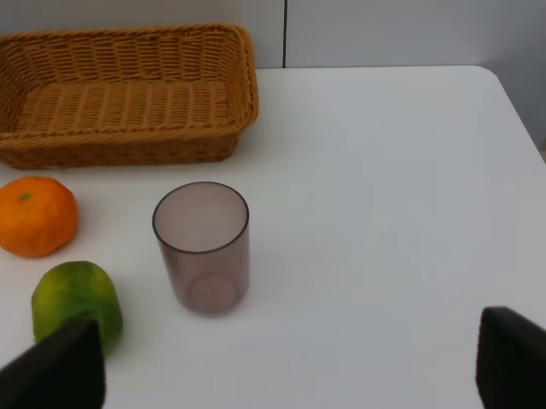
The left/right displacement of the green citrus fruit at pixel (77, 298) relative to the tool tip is 142 millimeters left.
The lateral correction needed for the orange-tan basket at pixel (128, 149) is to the left.
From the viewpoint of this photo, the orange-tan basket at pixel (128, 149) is 514 millimeters away.
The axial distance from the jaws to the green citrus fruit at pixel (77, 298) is 218 millimeters.
